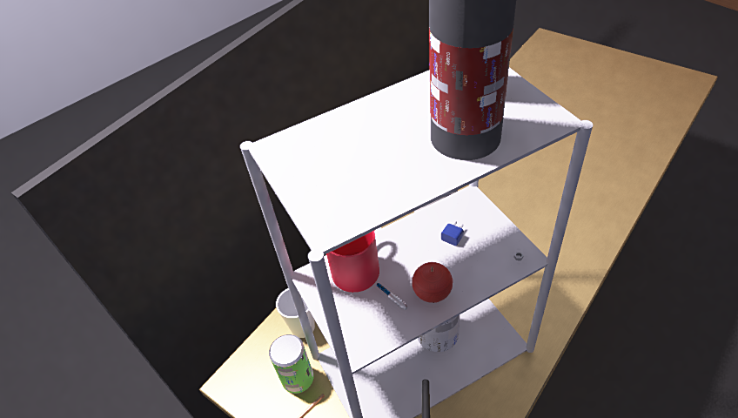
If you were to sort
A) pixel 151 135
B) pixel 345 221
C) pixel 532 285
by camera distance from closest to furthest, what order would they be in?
1. pixel 345 221
2. pixel 151 135
3. pixel 532 285

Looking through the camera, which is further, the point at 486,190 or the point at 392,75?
the point at 392,75

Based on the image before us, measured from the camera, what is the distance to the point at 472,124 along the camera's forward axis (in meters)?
0.65

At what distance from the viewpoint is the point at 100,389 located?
1849 mm

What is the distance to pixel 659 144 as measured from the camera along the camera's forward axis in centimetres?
149.5

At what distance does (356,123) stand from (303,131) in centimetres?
7.1

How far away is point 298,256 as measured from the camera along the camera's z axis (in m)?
1.65

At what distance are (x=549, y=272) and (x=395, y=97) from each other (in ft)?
1.29

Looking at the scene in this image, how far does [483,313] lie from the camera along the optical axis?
1.20m

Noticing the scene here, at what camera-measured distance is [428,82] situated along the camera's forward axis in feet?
2.62

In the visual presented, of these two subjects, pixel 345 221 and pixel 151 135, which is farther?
pixel 151 135

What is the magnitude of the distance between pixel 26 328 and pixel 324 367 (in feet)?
4.72

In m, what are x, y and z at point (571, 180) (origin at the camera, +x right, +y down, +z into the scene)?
(0.276, -0.039, 0.777)

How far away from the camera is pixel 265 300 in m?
1.60

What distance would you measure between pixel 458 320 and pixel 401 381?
0.543ft

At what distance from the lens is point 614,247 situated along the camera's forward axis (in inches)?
50.72

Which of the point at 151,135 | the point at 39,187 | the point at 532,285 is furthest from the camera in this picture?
the point at 532,285

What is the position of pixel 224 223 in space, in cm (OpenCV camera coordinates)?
(-33.5, 3.3, 132.1)

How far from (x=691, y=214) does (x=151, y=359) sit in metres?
1.90

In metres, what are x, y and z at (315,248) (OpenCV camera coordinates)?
(-0.058, 0.043, 0.619)

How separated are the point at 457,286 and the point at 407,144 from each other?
296 mm

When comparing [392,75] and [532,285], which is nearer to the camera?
[532,285]

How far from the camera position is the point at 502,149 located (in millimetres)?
696
